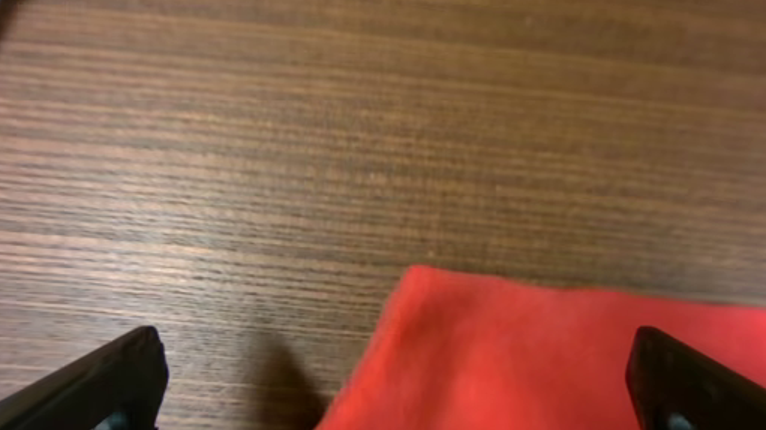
The gripper is lined up with the red fabric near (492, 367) once it moves 0.026 m right and 0.032 m down.
